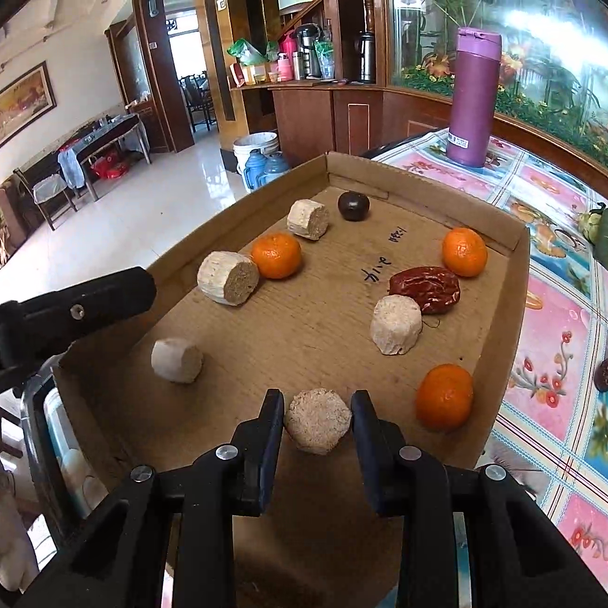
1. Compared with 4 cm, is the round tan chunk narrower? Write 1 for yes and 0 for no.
1
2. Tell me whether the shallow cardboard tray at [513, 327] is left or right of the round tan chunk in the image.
right
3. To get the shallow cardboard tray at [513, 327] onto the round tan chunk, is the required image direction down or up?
down
